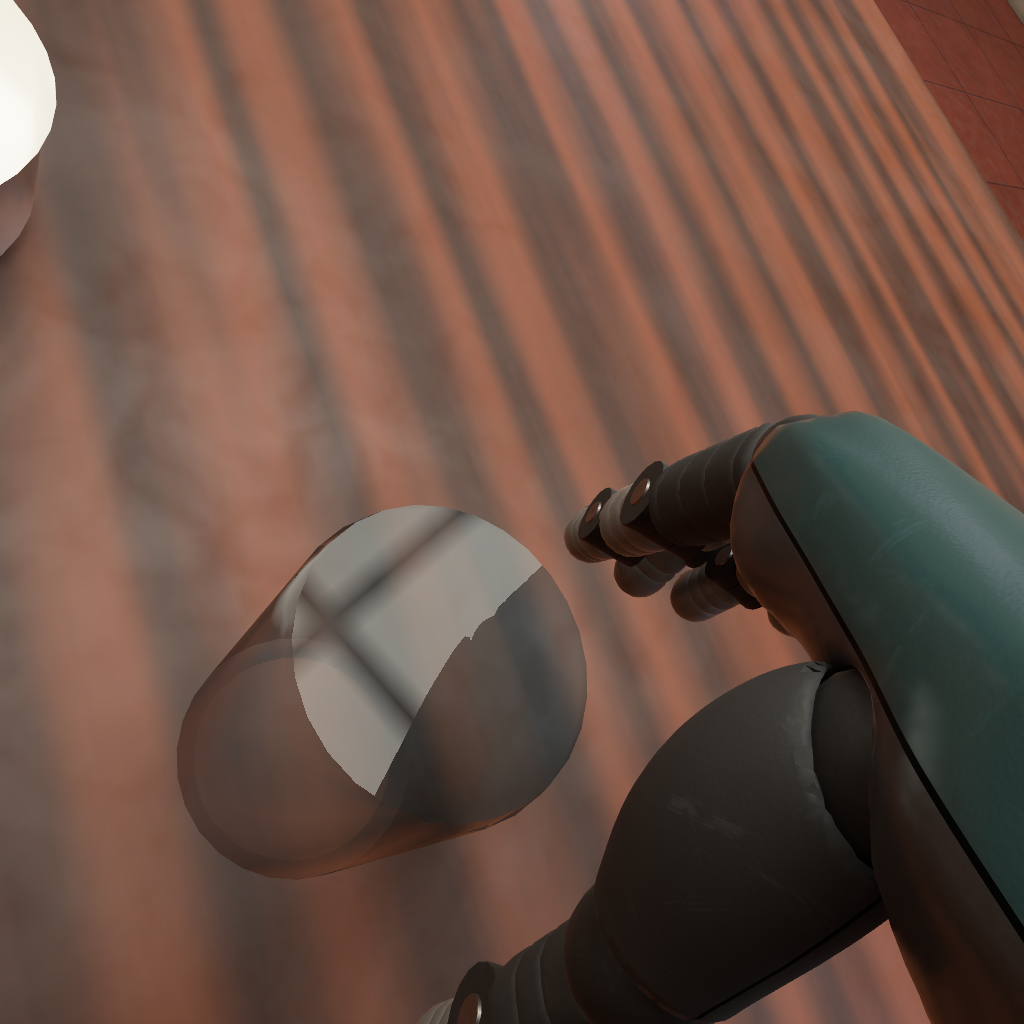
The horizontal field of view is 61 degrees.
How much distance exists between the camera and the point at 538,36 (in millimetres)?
427

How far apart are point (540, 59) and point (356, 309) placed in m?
0.206

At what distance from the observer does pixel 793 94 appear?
1.812 ft

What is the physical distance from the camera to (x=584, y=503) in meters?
0.310

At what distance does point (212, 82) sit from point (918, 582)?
0.305 meters

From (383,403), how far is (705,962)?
213 mm

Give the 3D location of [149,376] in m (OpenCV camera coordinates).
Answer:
(-0.103, -0.038, 0.246)

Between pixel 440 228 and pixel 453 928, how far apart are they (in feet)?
0.797

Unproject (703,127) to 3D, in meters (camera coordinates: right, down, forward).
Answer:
(0.105, -0.210, 0.473)

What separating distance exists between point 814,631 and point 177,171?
0.260m

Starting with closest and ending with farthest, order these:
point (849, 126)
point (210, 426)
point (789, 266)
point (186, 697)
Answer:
point (186, 697) < point (210, 426) < point (789, 266) < point (849, 126)

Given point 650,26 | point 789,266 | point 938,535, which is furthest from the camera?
point 650,26

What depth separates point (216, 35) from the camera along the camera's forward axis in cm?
31.6

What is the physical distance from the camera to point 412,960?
215mm

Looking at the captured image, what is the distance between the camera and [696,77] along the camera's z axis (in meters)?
0.494

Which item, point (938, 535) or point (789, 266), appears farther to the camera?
point (789, 266)

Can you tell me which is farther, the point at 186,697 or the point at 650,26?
the point at 650,26

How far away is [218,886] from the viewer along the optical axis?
0.658 feet

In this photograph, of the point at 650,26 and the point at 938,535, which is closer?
the point at 938,535

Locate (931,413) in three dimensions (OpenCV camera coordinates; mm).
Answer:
(226, -53, 467)

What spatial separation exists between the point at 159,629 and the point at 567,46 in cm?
36.3

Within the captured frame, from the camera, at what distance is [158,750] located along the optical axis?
206 mm

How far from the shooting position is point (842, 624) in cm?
9.9
